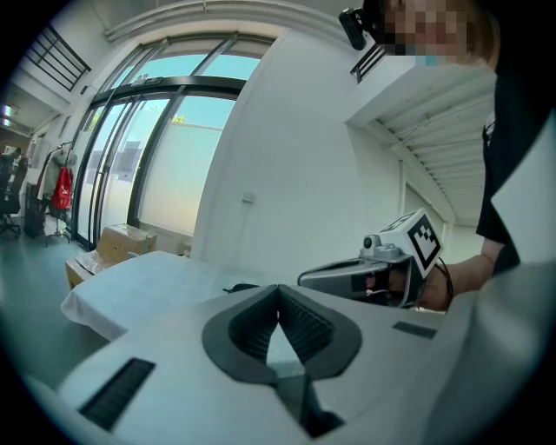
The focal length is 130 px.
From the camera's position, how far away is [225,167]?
1.011 m

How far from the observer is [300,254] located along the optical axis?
1.169 m

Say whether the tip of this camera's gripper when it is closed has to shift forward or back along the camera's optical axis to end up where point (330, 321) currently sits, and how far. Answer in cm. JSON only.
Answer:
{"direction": "back", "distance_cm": 5.7}

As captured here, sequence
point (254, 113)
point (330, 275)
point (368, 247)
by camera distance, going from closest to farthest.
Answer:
point (330, 275), point (368, 247), point (254, 113)

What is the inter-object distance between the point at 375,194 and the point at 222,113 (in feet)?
6.862

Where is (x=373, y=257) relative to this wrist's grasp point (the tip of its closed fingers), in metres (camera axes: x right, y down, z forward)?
(0.121, -0.005, 0.042)

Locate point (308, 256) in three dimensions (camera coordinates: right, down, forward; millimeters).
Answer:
(289, 329, 1188)

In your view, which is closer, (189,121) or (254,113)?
(254,113)

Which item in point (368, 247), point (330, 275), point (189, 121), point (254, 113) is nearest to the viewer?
point (330, 275)

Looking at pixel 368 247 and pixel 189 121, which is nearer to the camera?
pixel 368 247

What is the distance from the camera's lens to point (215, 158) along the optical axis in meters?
0.976

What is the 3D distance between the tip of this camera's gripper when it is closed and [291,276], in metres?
1.152

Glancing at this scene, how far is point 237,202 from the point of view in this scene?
1.046 meters

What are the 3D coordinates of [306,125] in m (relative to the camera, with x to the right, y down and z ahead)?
(0.282, -0.963, 1.124)

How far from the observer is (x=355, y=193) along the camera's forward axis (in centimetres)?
126.0

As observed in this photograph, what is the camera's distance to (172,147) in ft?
3.884

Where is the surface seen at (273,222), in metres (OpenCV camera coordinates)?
(-0.041, 0.010, 1.110)

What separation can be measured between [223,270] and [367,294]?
762 mm

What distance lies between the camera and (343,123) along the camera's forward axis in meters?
1.208

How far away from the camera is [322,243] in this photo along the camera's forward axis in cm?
120.9

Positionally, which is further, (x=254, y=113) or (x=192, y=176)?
(x=192, y=176)

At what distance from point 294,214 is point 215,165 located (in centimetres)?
78.4

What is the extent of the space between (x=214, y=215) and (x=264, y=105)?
1165 millimetres

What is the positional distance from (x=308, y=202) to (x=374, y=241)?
3.373ft

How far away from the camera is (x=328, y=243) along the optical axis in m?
1.222

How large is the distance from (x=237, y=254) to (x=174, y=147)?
4.806ft

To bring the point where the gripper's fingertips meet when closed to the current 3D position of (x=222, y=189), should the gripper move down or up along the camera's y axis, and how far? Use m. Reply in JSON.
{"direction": "up", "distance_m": 0.324}
